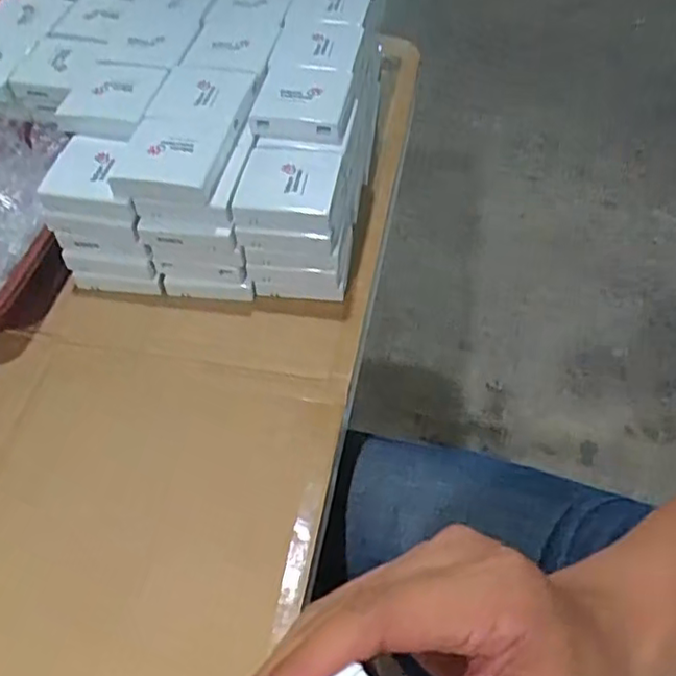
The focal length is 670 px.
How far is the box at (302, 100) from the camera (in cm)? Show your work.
Edge pixels: (252, 105), (353, 105)
Physical span: about 9.3 cm
Span in the image = 353 - 252 = 101 px
Depth = focal length * physical span / span in the image = 670 * 9.3 / 101 = 61.7 cm
